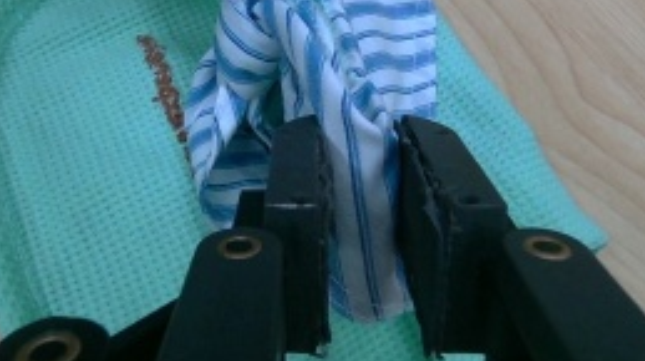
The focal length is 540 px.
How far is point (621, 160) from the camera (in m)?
0.171
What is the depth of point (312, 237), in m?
0.074
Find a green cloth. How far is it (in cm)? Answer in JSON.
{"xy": [83, 230], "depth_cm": 15.0}
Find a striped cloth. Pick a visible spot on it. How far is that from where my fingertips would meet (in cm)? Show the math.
Where the fingertips would meet: pixel (355, 158), depth ~ 11.2 cm
Striped cloth: pixel (322, 51), depth ~ 9.2 cm
Ahead = object depth - fingertip depth = 9.2 - 11.2 = -2.0 cm
Right of the fingertips ~ -0.7 cm
Down from the fingertips ~ -1.9 cm
Total distance = sqrt(ahead**2 + right**2 + down**2) = sqrt((-2.0)**2 + (-0.7)**2 + (-1.9)**2) = 2.8 cm
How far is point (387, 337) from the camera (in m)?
0.142
